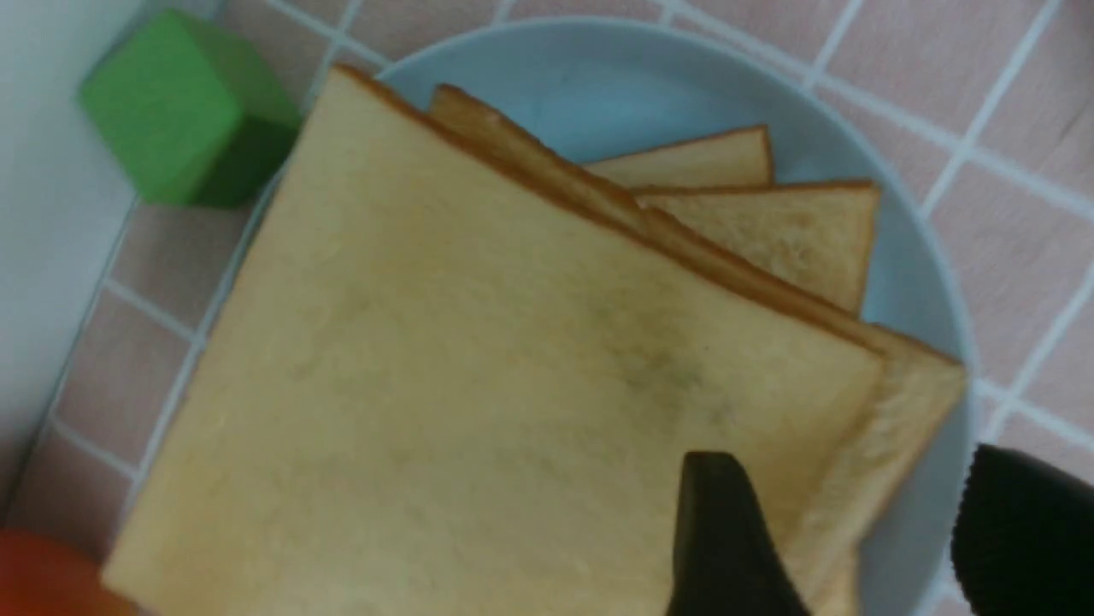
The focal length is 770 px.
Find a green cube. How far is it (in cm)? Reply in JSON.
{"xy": [184, 99], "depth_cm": 20.9}
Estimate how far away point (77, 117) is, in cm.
21.2
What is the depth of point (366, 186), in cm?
16.5
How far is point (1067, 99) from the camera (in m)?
0.188
